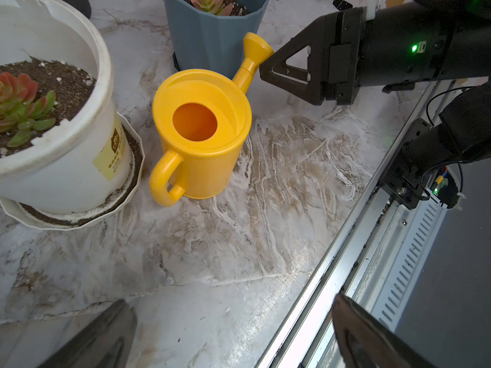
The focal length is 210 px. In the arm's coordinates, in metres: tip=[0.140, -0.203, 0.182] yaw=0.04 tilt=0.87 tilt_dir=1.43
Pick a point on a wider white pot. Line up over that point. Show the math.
Wider white pot: pixel (49, 177)
Going straight down, the gripper lands at: (203, 291)
Error right in the image ≈ -0.133 m
Error up in the image ≈ 0.081 m
Image right, in the arm's axes = (cos(yaw), sin(yaw)) = (cos(0.04), sin(0.04)) = (0.999, 0.040)
Image up, in the arm's axes = (-sin(yaw), cos(yaw)) = (-0.040, 0.999)
Move = error right * image right + error up * image up = -0.133 * (0.999, 0.040) + 0.081 * (-0.040, 0.999) = (-0.136, 0.076) m
New position = tip + move = (0.140, -0.203) + (-0.136, 0.076) = (0.004, -0.127) m
Length of the move = sqrt((-0.136)^2 + 0.076^2) = 0.156 m
Lined up before moving (within 0.02 m)? 0.156 >= 0.02, so no
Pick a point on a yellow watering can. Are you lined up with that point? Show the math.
Yellow watering can: pixel (201, 104)
Going straight down, the gripper lands at: (203, 291)
Error right in the image ≈ -0.022 m
Error up in the image ≈ 0.158 m
Image right, in the arm's axes = (cos(yaw), sin(yaw)) = (cos(0.04), sin(0.04)) = (0.999, 0.040)
Image up, in the arm's axes = (-sin(yaw), cos(yaw)) = (-0.040, 0.999)
Move = error right * image right + error up * image up = -0.022 * (0.999, 0.040) + 0.158 * (-0.040, 0.999) = (-0.028, 0.157) m
New position = tip + move = (0.140, -0.203) + (-0.028, 0.157) = (0.112, -0.046) m
Length of the move = sqrt((-0.028)^2 + 0.157^2) = 0.159 m
Lined up (within 0.02 m)? 0.159 >= 0.02, so no
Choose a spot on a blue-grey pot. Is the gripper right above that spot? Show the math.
Blue-grey pot: pixel (207, 36)
Going straight down, the gripper lands at: (203, 291)
Error right in the image ≈ -0.019 m
Error up in the image ≈ 0.266 m
Image right, in the arm's axes = (cos(yaw), sin(yaw)) = (cos(0.04), sin(0.04)) = (0.999, 0.040)
Image up, in the arm's axes = (-sin(yaw), cos(yaw)) = (-0.040, 0.999)
Move = error right * image right + error up * image up = -0.019 * (0.999, 0.040) + 0.266 * (-0.040, 0.999) = (-0.030, 0.265) m
New position = tip + move = (0.140, -0.203) + (-0.030, 0.265) = (0.110, 0.062) m
Length of the move = sqrt((-0.030)^2 + 0.265^2) = 0.267 m
Lined up (within 0.02 m)? 0.267 >= 0.02, so no
